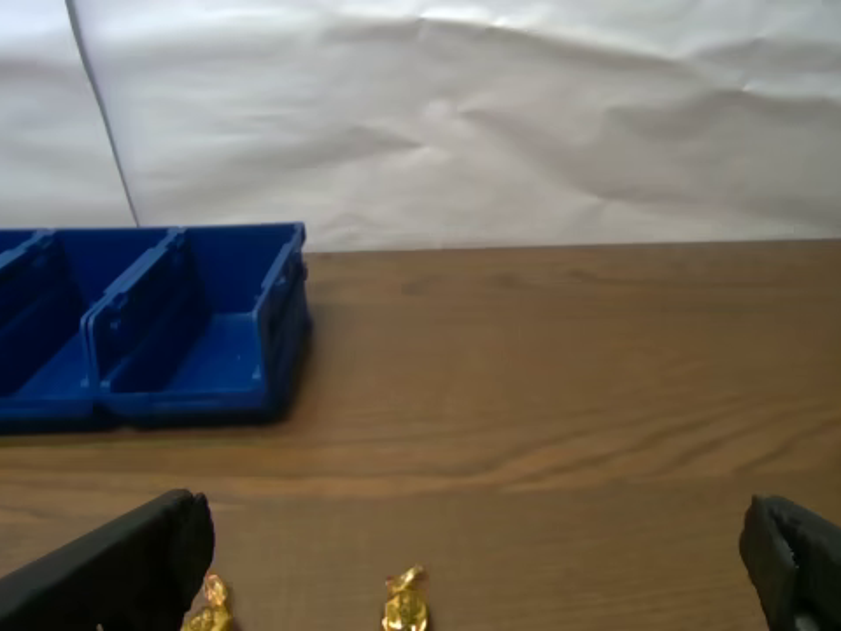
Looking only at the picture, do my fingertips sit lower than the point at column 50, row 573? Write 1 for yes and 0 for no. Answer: 0
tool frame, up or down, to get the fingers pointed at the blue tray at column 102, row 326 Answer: down
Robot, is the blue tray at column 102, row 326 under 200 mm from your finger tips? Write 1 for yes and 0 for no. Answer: 0
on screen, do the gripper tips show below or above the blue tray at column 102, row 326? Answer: below
